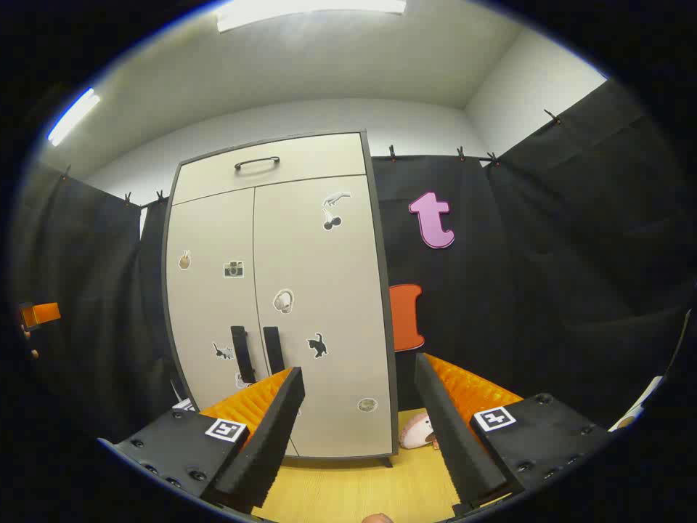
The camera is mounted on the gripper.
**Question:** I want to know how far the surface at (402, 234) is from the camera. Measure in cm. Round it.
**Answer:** about 104 cm

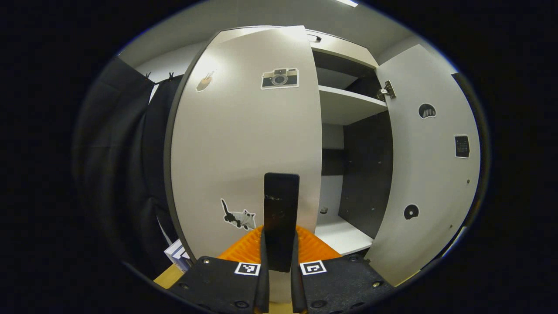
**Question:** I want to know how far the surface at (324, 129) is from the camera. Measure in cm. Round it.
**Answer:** about 55 cm

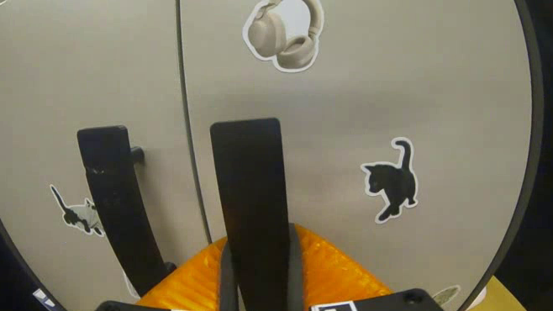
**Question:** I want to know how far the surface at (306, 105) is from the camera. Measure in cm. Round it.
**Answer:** about 14 cm

